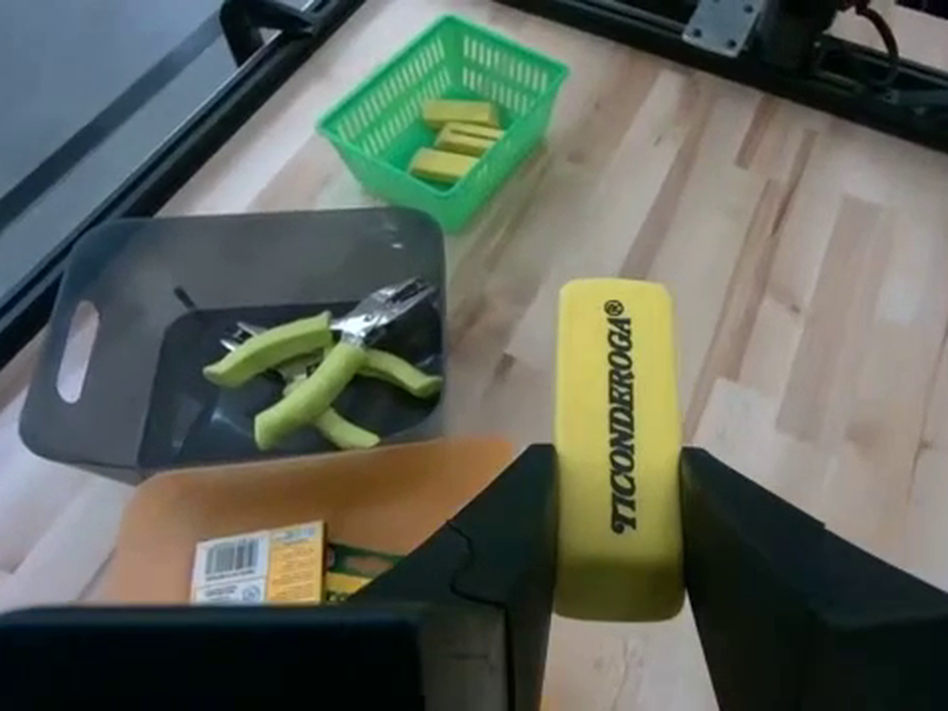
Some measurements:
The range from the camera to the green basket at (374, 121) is 45.1 centimeters.
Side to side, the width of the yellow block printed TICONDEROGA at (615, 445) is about 1.9 centimeters.
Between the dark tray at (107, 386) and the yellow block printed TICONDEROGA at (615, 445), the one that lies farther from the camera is the dark tray.
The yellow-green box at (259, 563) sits 32.0 centimeters from the camera.
